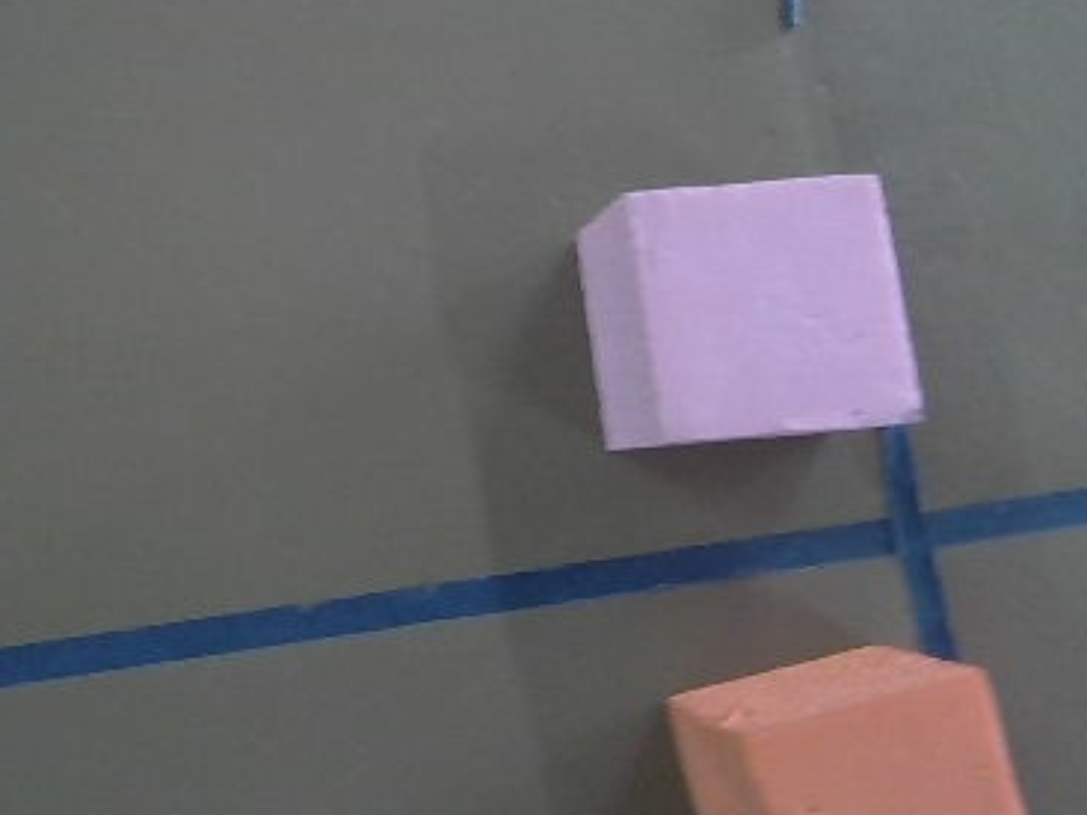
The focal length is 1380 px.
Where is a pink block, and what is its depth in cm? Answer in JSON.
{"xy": [753, 306], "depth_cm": 32.4}
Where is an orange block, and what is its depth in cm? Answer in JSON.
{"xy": [854, 789], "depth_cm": 30.2}
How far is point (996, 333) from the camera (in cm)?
38.5
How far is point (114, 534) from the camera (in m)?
0.363
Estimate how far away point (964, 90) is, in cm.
40.0
